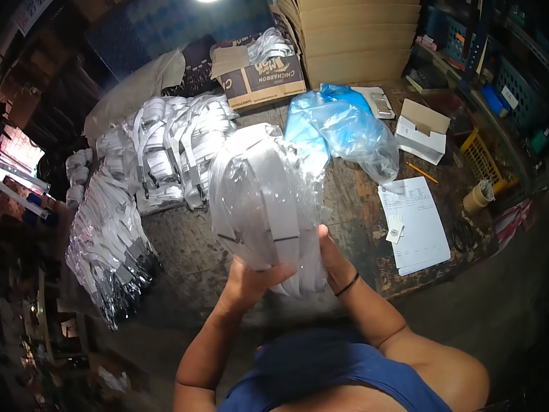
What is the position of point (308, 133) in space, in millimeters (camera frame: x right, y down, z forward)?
(133, -282, 781)

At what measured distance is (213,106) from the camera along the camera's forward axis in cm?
72.5

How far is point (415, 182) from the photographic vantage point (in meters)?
0.662

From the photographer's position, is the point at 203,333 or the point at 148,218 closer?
the point at 203,333

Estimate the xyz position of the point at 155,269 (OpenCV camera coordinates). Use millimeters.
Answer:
(-471, 252, 715)

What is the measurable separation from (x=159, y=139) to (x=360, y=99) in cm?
86.5

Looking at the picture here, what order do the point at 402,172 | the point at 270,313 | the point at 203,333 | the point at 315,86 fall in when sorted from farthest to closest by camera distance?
the point at 315,86
the point at 402,172
the point at 270,313
the point at 203,333

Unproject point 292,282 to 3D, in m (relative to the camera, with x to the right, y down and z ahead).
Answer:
(0.026, 0.109, 0.288)

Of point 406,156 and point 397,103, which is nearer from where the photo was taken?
point 406,156

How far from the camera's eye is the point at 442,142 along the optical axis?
601mm

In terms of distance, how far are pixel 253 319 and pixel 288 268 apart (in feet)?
1.433

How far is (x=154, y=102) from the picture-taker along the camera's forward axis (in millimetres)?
717

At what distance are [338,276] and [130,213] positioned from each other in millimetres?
884

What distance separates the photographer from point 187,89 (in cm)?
104.5

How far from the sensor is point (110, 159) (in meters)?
0.831

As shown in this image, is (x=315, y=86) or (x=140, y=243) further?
(x=315, y=86)

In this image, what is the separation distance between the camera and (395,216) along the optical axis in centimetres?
62.6

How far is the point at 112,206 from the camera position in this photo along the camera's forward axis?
0.786 m

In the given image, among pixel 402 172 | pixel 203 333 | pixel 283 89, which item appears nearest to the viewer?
pixel 203 333

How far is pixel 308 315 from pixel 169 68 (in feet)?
4.853

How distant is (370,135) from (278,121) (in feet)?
1.389

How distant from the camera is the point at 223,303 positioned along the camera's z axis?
278mm

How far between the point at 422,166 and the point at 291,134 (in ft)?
1.814
